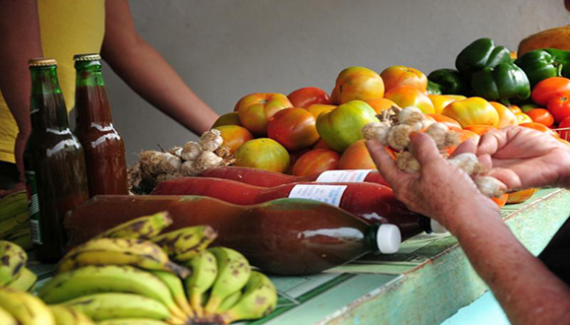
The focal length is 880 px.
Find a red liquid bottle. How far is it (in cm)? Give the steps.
Pixel: (252, 227)
Edges: (75, 210), (399, 242)
Apparent size = √((399 − 75)² + (242 − 210)²) = 326 px
Physical size ≈ 33.1 cm
Distance = focal length × physical size ÷ apparent size = 880 × 33.1 ÷ 326 = 89.3 cm
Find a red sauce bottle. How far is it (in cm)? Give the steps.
Pixel: (98, 130)
Edges: (84, 54), (110, 193)
Apparent size = √((110 − 84)² + (193 − 54)²) = 141 px
Physical size ≈ 16.2 cm
Distance = focal length × physical size ÷ apparent size = 880 × 16.2 ÷ 141 = 101.1 cm
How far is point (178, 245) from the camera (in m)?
0.804
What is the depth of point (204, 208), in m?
0.929
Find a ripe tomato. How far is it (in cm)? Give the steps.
Pixel: (259, 110)
Edges: (240, 121), (286, 97)
Apparent size = √((286 − 240)² + (121 − 97)²) = 52 px
Physical size ≈ 8.6 cm
Distance = focal length × physical size ÷ apparent size = 880 × 8.6 ÷ 52 = 145.5 cm
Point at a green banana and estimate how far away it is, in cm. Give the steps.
Pixel: (107, 285)
Edges: (44, 285), (168, 289)
Apparent size = √((168 − 44)² + (289 − 285)²) = 124 px
Physical size ≈ 10.6 cm
Distance = focal length × physical size ÷ apparent size = 880 × 10.6 ÷ 124 = 75.2 cm
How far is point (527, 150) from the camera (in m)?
1.044
